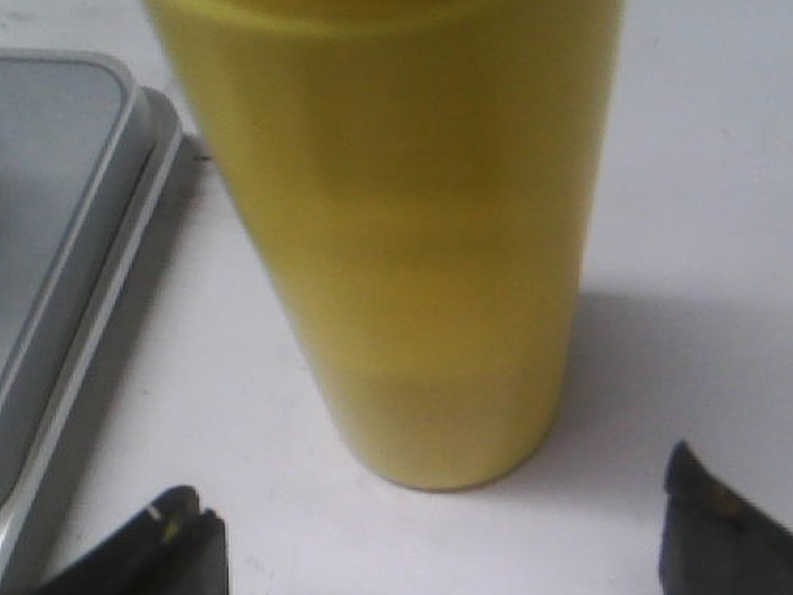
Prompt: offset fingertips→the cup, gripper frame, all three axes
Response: Left: 0.5 cm, up: 6.2 cm, back: 0.5 cm.

